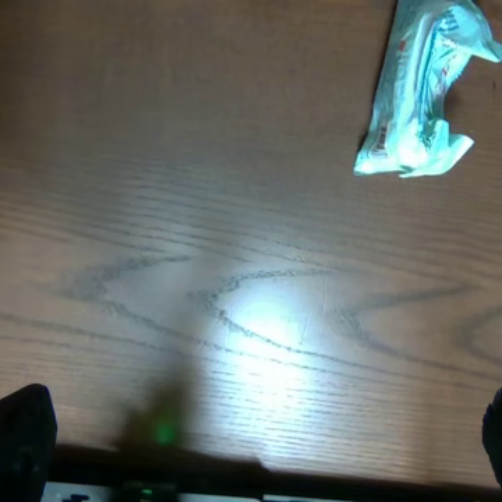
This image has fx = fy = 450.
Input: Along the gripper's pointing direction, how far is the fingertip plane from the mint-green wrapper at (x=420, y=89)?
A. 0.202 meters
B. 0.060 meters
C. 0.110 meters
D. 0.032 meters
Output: A
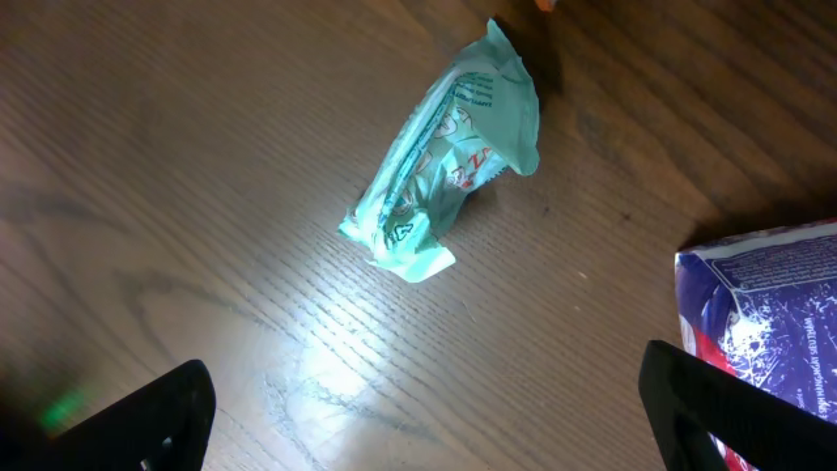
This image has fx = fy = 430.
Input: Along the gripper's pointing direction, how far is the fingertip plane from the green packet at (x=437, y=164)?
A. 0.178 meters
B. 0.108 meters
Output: B
